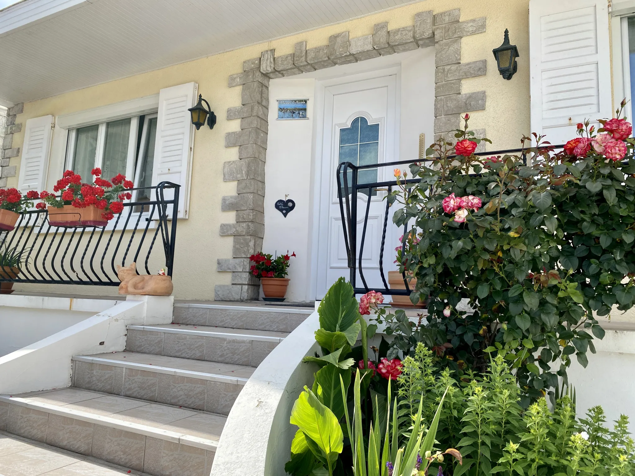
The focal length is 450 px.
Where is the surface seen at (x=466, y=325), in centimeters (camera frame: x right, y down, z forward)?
(62, 37, 190)

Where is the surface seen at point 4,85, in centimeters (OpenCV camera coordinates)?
(-402, -195, 581)

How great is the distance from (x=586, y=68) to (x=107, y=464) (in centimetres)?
364

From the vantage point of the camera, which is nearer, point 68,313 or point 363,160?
point 68,313

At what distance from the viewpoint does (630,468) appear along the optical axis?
1.18m

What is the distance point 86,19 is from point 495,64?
3.74 meters

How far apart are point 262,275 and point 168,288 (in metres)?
1.08

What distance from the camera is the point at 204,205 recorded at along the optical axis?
4.64 metres

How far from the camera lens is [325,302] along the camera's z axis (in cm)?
204

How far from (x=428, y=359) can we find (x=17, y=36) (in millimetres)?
5277

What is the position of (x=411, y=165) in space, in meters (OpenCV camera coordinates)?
(0.42, -0.32, 2.02)

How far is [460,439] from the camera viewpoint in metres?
1.50

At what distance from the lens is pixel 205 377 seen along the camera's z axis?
228cm

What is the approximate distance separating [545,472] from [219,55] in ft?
15.3

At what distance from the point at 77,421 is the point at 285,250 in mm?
2534

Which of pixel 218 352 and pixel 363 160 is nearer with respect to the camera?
pixel 218 352

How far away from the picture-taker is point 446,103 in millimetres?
3547

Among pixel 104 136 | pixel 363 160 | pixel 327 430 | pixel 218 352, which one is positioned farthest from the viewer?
pixel 104 136

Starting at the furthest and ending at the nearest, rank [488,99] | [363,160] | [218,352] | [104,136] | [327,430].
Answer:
[104,136] → [363,160] → [488,99] → [218,352] → [327,430]

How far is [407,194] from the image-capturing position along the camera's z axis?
2.05 m

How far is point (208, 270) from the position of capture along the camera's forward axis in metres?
4.51

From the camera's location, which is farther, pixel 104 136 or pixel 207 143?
pixel 104 136

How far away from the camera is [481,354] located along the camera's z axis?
6.42 ft
